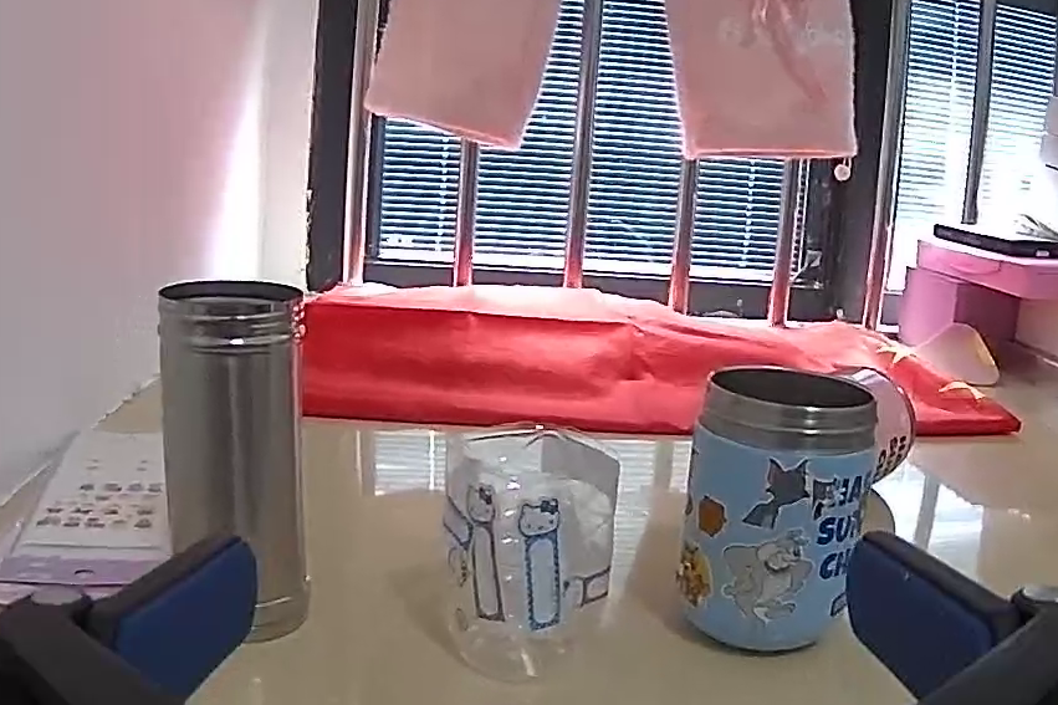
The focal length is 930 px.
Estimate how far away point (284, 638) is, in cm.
37.5
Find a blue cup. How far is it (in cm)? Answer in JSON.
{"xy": [782, 455], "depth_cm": 36.2}
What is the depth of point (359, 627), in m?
0.391
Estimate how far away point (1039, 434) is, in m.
0.745
